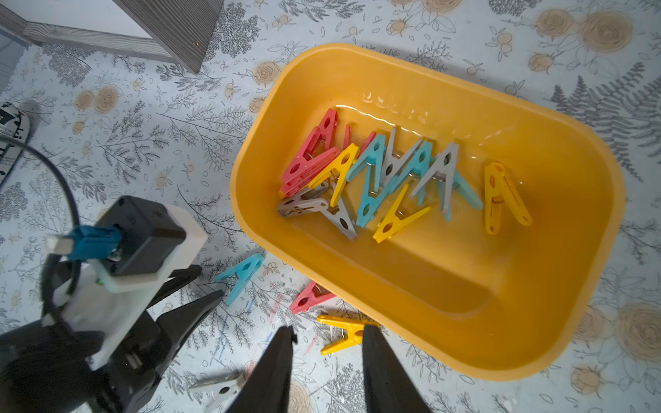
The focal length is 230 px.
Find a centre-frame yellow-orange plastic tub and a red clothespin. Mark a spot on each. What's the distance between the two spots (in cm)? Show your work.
Centre-frame yellow-orange plastic tub: pixel (485, 298), depth ≈ 19.5 cm
Red clothespin: pixel (373, 135), depth ≈ 22.7 cm
Difference across the image ≈ 16.4 cm
Depth difference = 22.7 - 19.5 = 3.2 cm
Total distance = √(difference across the image² + depth difference²) = √(16.4² + 3.2²) = 16.7 cm
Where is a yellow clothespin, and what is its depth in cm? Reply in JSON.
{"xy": [501, 192], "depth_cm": 18.9}
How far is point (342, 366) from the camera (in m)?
0.213
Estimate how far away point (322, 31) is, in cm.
27.1
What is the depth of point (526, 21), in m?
0.225
